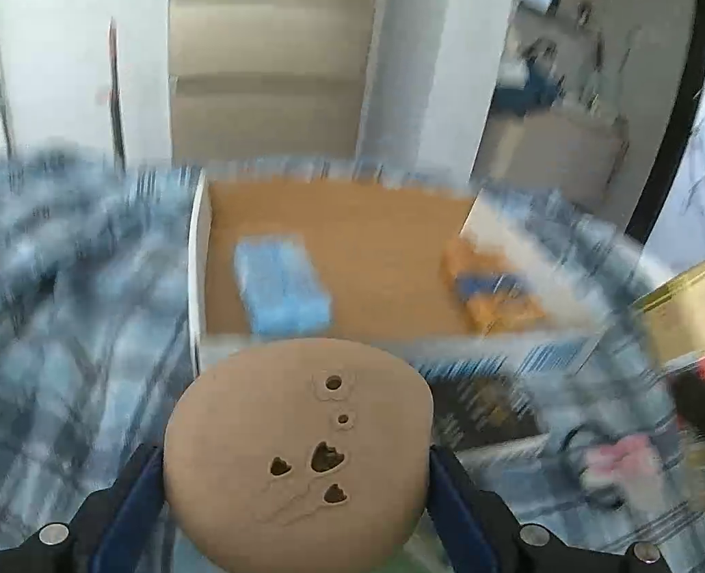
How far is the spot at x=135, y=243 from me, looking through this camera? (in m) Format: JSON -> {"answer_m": 0.277}
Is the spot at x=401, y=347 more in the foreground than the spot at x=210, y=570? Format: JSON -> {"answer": false}
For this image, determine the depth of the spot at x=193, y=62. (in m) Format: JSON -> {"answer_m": 0.893}
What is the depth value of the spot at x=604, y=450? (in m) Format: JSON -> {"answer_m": 0.190}
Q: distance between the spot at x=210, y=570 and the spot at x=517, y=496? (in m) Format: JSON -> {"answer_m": 0.143}
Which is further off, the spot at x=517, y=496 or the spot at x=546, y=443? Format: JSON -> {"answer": "spot at x=546, y=443"}
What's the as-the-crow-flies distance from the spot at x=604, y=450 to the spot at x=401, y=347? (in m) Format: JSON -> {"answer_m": 0.134}
